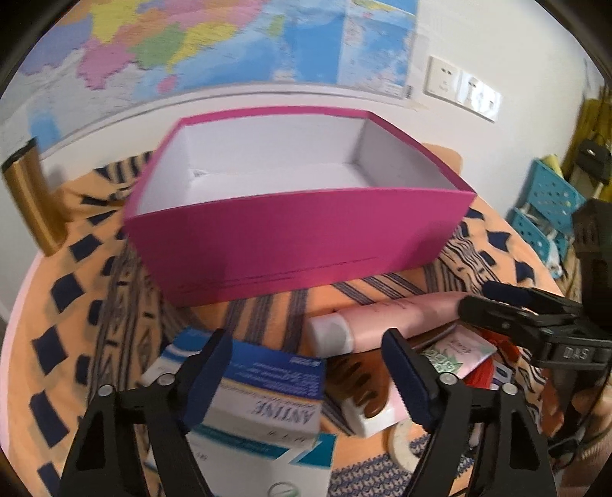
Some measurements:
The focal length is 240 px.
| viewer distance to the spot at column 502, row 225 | 330 mm |
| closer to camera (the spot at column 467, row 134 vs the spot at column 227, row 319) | the spot at column 227, row 319 |
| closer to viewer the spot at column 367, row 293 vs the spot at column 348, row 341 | the spot at column 348, row 341 |
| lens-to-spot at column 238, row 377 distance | 125 mm |
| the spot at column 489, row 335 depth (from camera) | 179 mm |
